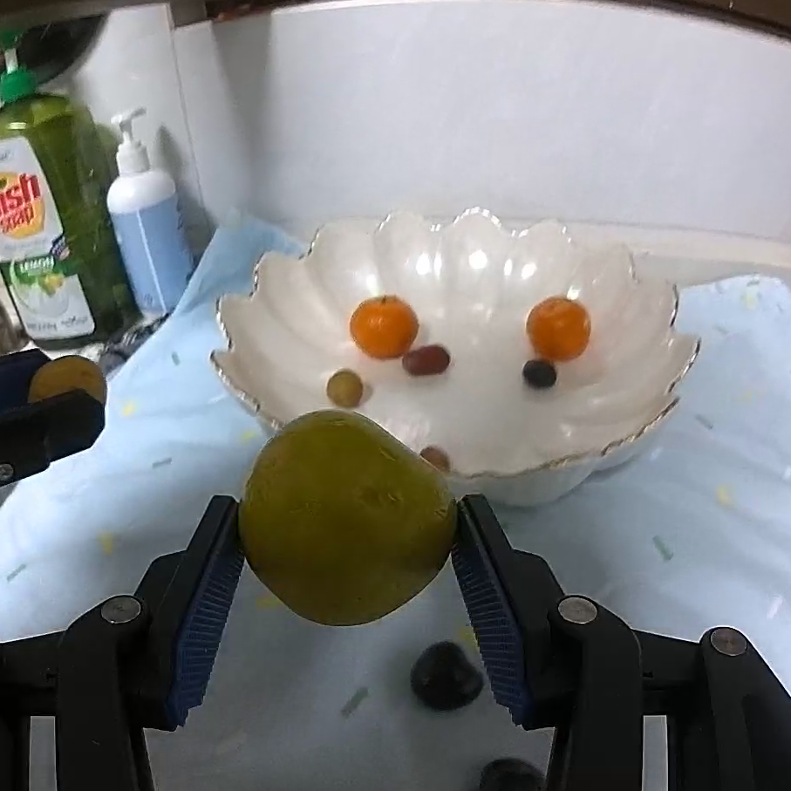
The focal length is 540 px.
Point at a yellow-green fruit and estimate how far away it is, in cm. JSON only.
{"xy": [347, 522], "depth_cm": 9.9}
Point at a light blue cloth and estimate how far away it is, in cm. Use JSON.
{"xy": [308, 774], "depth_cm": 16.0}
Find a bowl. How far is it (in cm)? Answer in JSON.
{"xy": [516, 444], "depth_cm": 28.8}
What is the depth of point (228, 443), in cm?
31.8
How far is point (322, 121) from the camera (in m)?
0.403
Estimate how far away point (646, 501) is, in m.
0.248
